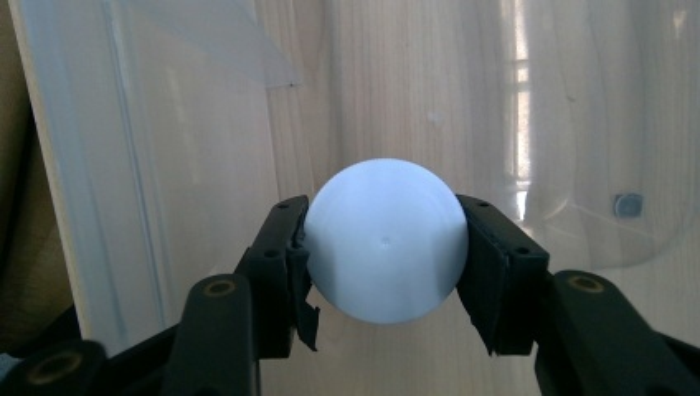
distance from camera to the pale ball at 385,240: 9 cm
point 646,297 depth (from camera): 16 cm
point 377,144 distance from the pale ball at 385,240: 7 cm
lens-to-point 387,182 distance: 9 cm
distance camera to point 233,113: 15 cm
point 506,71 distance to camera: 14 cm
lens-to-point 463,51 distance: 14 cm
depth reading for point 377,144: 15 cm
